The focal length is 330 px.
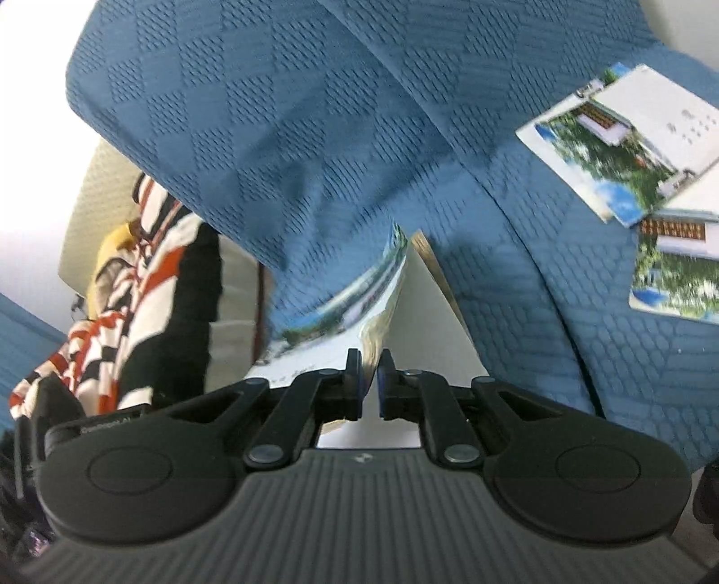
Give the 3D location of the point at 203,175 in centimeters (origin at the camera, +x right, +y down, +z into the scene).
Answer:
(-22.6, -14.9, 40.8)

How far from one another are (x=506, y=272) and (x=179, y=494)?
28.2 centimetres

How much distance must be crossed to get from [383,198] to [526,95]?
0.231 meters

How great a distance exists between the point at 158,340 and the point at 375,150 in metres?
0.387

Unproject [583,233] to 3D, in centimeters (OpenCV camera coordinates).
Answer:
(18.0, -4.1, 23.3)

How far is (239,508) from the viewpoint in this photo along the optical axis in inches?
1.61

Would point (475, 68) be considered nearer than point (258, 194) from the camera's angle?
Yes

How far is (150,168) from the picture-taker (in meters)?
0.388

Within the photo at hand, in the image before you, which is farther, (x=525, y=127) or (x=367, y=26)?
(x=525, y=127)

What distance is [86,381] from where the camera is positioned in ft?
1.679

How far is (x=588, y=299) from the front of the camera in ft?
0.682

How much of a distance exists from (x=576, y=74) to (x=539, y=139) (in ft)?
0.392

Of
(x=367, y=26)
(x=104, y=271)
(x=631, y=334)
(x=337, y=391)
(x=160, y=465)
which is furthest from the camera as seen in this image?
(x=104, y=271)

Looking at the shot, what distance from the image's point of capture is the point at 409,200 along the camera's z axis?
0.412 metres

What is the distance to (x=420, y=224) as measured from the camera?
1.245 ft

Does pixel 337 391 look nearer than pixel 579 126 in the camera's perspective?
Yes

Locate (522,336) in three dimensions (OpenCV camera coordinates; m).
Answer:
(0.120, 0.041, 0.235)

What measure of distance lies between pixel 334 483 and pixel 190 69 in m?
0.440

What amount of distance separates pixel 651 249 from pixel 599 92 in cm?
22.5

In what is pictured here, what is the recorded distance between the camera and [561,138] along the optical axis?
0.945 ft

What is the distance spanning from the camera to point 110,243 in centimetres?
129.3

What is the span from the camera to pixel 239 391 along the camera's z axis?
0.270ft

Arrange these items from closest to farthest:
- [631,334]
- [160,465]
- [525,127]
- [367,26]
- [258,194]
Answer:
[160,465] < [631,334] < [367,26] < [525,127] < [258,194]
